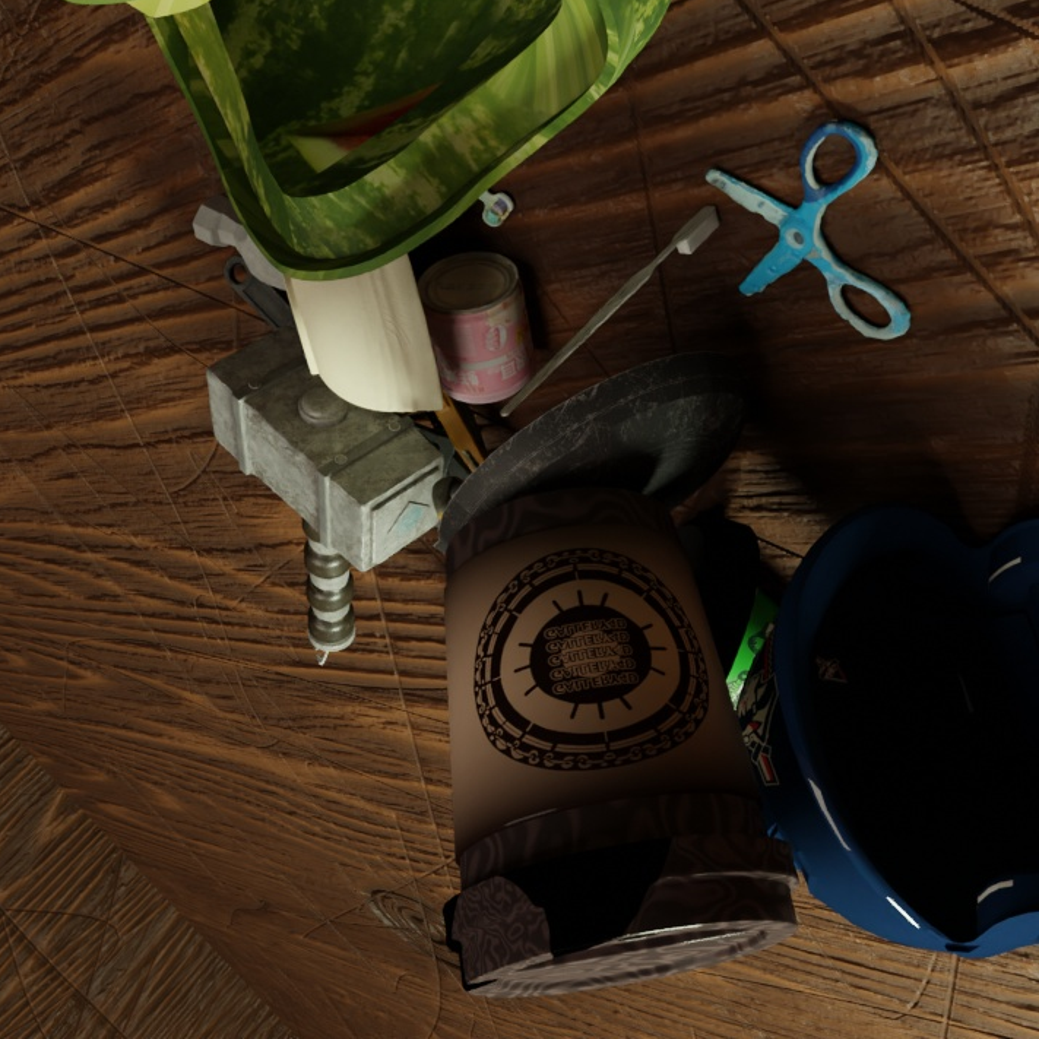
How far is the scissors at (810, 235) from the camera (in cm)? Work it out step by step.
Opposite edges: (821, 125), (887, 341)
Real size across the line of sight ≈ 11.8 cm
Size in pixels = sqrt((887 - 821)^2 + (341 - 125)^2) = 226 px
Focal length ≈ 1340 px
Depth = focal length * real size / size in pixels = 1340 * 11.8 / 226 = 70.0 cm
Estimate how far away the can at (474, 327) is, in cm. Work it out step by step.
Opposite edges: (462, 253), (498, 403)
Real size across the line of sight ≈ 10.0 cm
Size in pixels = sqrt((498 - 462)^2 + (403 - 253)^2) = 154 px
Depth = focal length * real size / size in pixels = 1340 * 10.0 / 154 = 87.0 cm
